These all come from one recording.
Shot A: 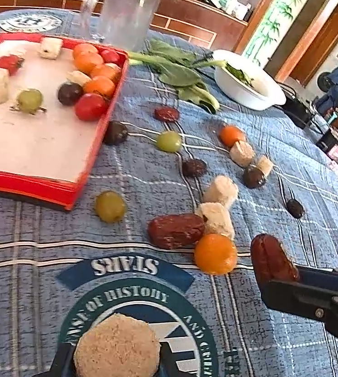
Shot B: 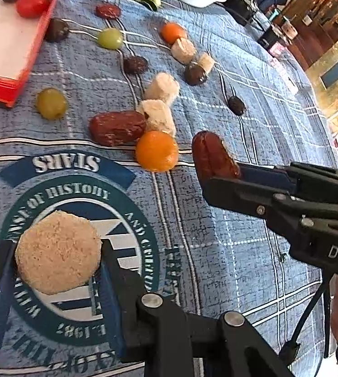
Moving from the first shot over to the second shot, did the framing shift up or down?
down

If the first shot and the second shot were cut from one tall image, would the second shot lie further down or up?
down

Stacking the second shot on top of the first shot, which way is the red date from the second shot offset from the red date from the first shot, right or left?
left

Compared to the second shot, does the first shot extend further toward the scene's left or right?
left

